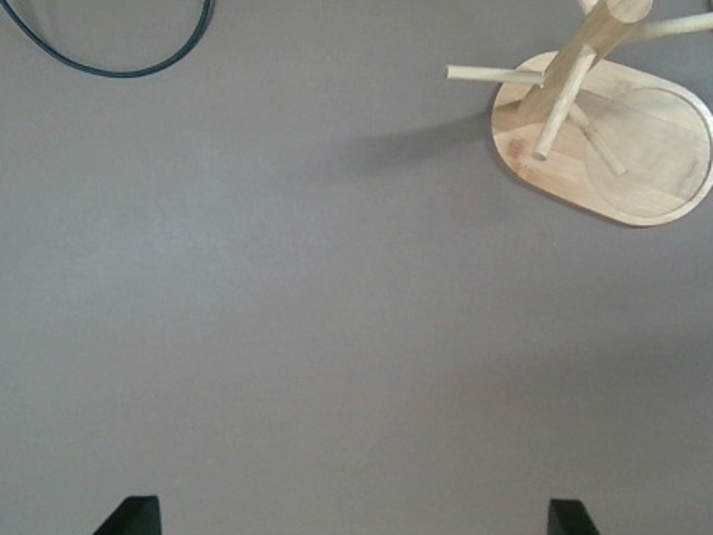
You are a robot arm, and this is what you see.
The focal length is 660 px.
- please estimate depth for the rack at column 591, row 48
Options: 22.5 centimeters | 37.9 centimeters | 63.7 centimeters | 13.4 centimeters
- 37.9 centimeters
- Distance between the surface at column 412, row 115 and the rack at column 591, row 48 please
Options: 26.6 centimeters | 12.9 centimeters
- 26.6 centimeters
- If you measured straight from the surface at column 612, row 286 to the surface at column 254, row 31 with a ruler, what would you get?
Options: 165.6 centimeters | 83.6 centimeters | 42.2 centimeters
- 42.2 centimeters
- distance from camera to the surface at column 251, row 259?
Options: 29.3 centimeters | 43.5 centimeters | 64.8 centimeters | 96.3 centimeters
- 64.8 centimeters
- In this picture, how far from the camera is the surface at column 254, row 31?
Options: 131.1 centimeters | 31.4 centimeters | 64.1 centimeters
- 64.1 centimeters
